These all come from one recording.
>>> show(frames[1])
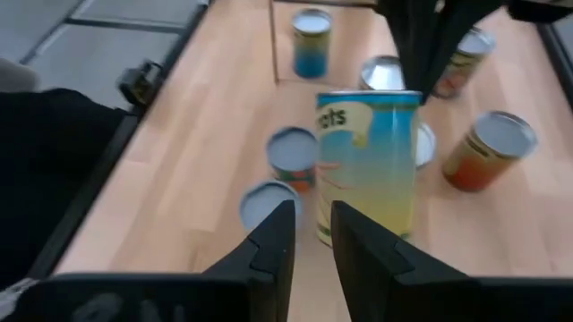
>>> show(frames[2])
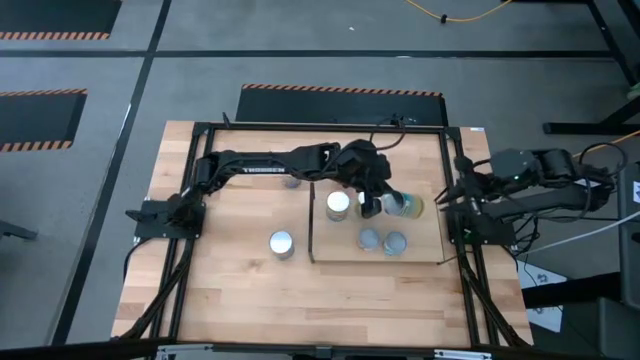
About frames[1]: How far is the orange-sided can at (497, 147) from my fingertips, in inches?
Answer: 13.0 in
